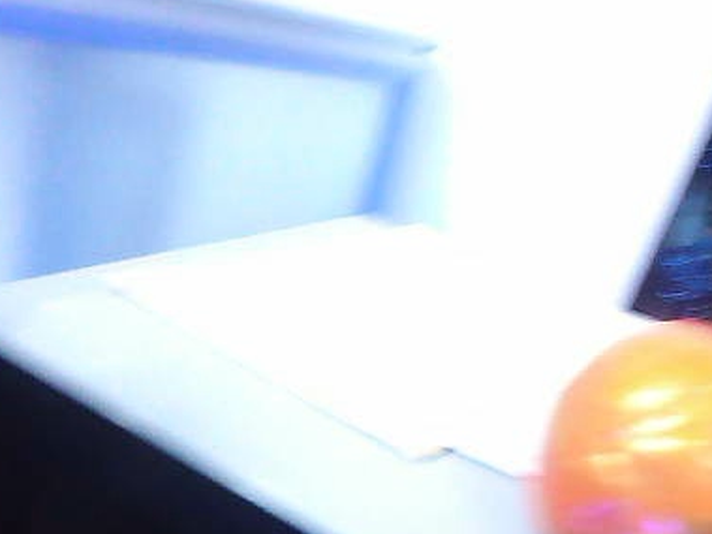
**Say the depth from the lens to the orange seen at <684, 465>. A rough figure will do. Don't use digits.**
nineteen centimetres

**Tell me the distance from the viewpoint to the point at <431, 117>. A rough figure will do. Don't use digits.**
eighty-five centimetres

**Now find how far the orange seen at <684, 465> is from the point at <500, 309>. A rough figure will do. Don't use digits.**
twenty-four centimetres

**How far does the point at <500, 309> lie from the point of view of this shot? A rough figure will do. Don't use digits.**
forty-two centimetres

